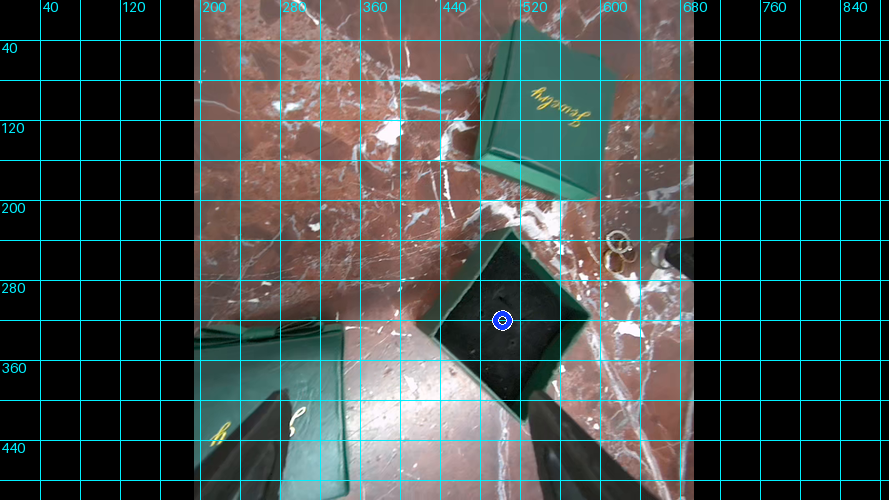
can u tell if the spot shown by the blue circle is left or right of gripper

right

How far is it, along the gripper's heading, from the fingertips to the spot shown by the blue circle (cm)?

8.3 centimetres

